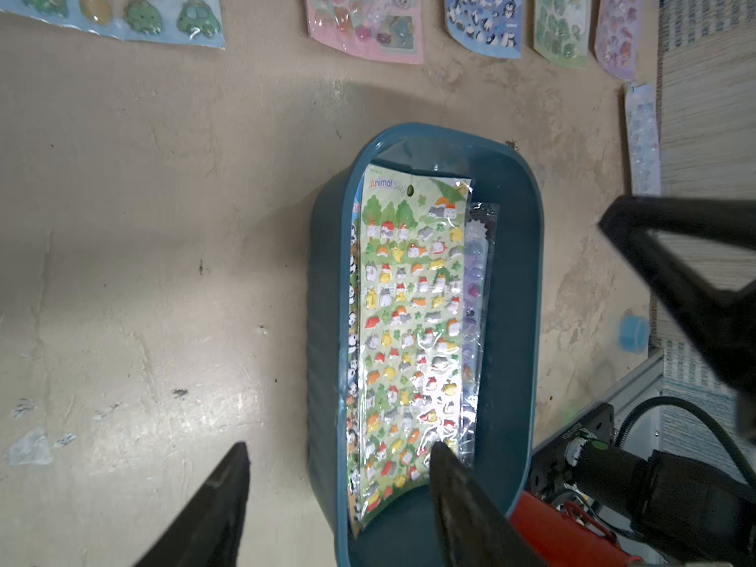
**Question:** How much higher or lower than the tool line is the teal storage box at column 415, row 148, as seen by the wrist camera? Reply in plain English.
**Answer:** Measured in the wrist cam image, the teal storage box at column 415, row 148's vertical distance from the end effector's aim line is 6.7 cm up.

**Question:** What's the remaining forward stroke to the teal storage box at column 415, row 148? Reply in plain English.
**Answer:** Ignoring sideways offset, the teal storage box at column 415, row 148 is ahead of the fingertips along the tool axis by 13.2 cm.

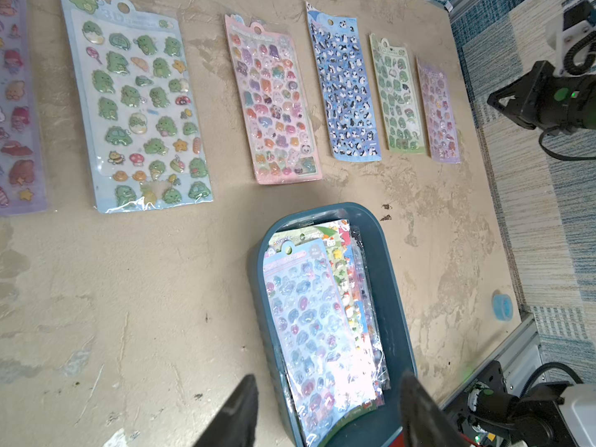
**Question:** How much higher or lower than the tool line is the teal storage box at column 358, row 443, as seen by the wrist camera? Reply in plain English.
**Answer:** Measured in the wrist cam image, the teal storage box at column 358, row 443's vertical distance from the end effector's aim line is 23.2 cm down.

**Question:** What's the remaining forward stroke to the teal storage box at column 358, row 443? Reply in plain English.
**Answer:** Ignoring sideways offset, the teal storage box at column 358, row 443 is ahead of the fingertips along the tool axis by 10.2 cm.

